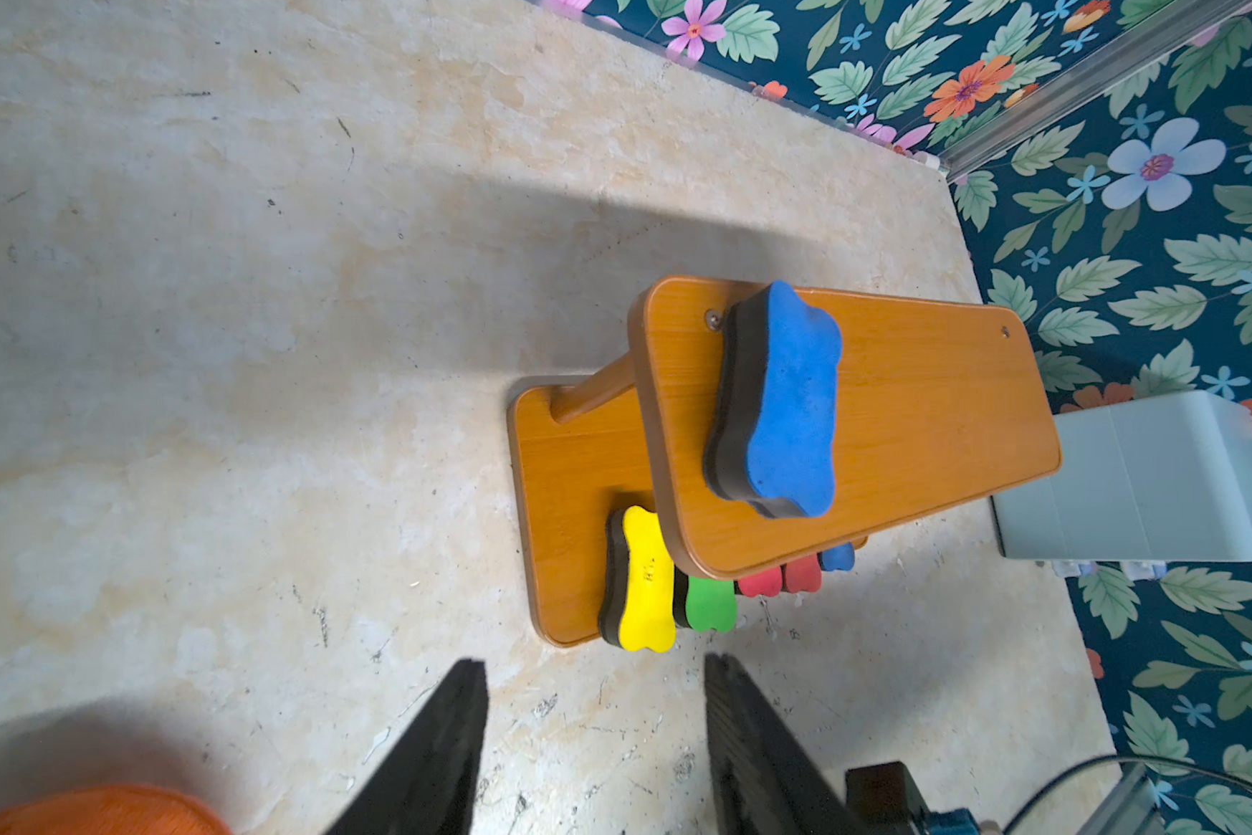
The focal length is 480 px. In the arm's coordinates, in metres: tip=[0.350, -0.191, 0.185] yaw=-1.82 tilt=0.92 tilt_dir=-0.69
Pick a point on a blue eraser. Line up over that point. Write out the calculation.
Blue eraser: at (785, 399)
Where the gripper would land: (435, 623)
Error right in the picture: about 0.068 m
Error up in the picture: about 0.069 m
Picture right, in the arm's axes = (cos(yaw), sin(yaw)) = (cos(-1.82), sin(-1.82)) = (-0.247, -0.969)
Picture up, in the arm's axes = (-sin(yaw), cos(yaw)) = (0.969, -0.247)
Move = error right * picture right + error up * picture up = 0.068 * (-0.247, -0.969) + 0.069 * (0.969, -0.247) = (0.050, -0.083) m
Target = tip + move = (0.350, -0.191) + (0.050, -0.083) = (0.400, -0.274) m
Distance to move = sqrt(0.050^2 + (-0.083)^2) = 0.097 m
Lined up to begin with (within 0.02 m)? 0.097 >= 0.02, so no
